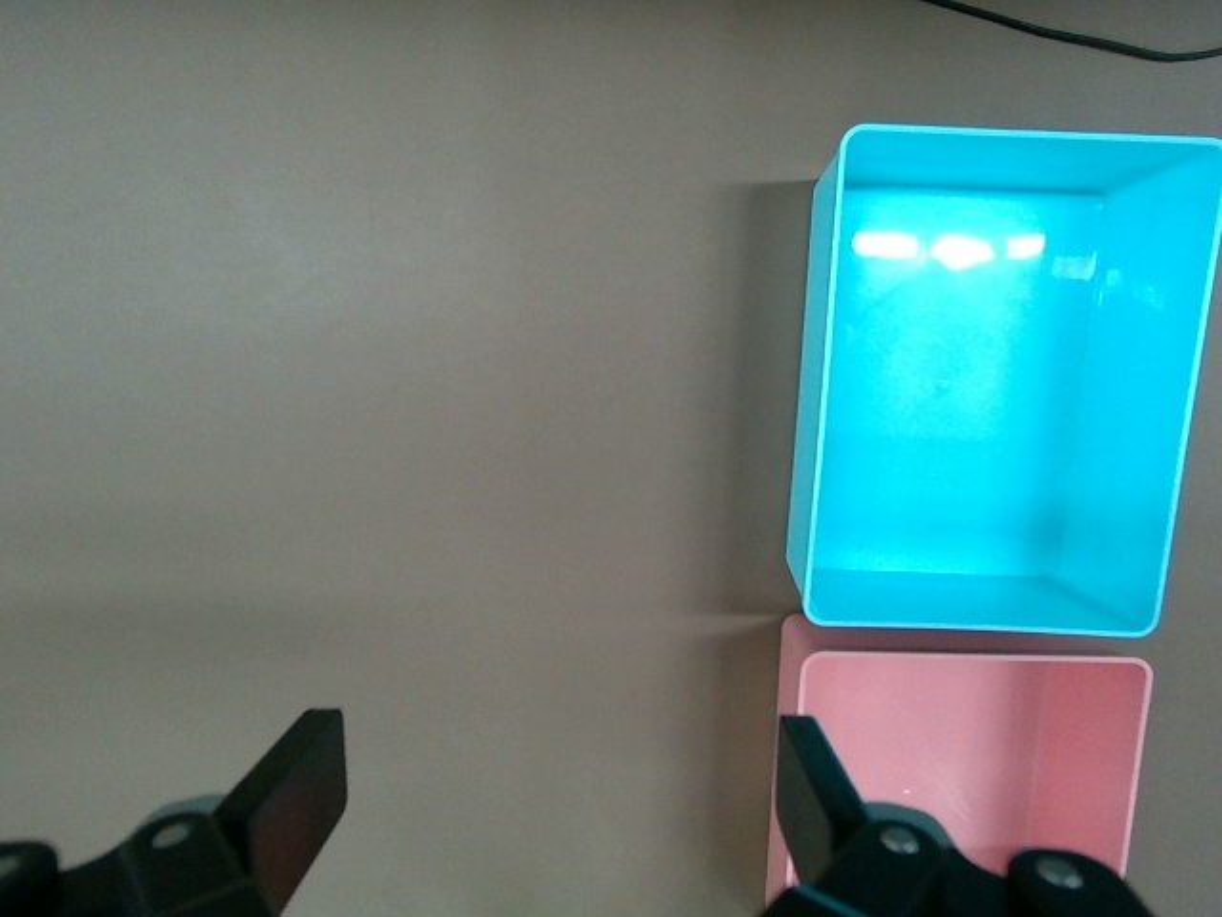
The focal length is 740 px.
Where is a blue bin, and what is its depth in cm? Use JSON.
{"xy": [1012, 281], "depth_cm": 55.9}
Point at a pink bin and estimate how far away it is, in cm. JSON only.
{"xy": [1016, 746], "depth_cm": 60.2}
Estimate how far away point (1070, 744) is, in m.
0.571
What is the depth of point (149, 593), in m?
0.594
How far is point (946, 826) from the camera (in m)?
0.613
